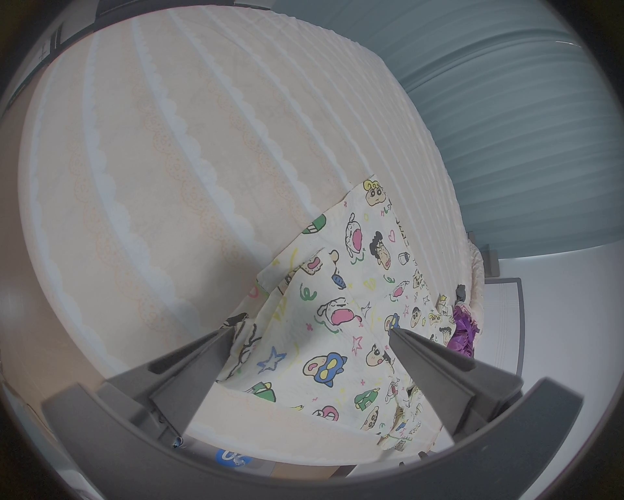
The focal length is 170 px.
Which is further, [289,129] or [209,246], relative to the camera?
[289,129]

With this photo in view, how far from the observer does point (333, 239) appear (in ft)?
0.621

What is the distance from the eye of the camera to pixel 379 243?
0.245 m

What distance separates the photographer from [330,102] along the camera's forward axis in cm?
23.3

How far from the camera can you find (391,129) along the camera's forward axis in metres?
0.368

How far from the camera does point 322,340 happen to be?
0.155 m

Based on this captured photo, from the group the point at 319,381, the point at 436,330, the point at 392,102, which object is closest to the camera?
the point at 319,381

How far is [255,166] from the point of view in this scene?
0.147m

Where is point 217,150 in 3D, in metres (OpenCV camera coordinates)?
(-0.085, -0.089, 0.127)

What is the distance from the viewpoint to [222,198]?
128 millimetres

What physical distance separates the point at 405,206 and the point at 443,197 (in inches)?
19.37

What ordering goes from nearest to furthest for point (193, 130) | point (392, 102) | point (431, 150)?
point (193, 130), point (392, 102), point (431, 150)

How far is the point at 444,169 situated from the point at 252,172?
3.671 feet

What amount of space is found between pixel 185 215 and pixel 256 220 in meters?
0.059

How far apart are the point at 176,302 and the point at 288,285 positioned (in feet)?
0.293

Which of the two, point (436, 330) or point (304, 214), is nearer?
point (304, 214)

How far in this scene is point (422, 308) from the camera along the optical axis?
329 millimetres

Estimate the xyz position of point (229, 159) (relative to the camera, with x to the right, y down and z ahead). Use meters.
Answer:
(-0.074, -0.081, 0.133)

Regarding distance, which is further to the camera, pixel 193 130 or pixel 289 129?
pixel 289 129

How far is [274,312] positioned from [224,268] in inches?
2.05

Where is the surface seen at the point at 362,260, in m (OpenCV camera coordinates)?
(0.067, 0.014, 0.216)

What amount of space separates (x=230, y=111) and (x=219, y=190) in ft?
0.314

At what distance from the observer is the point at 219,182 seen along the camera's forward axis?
0.417ft
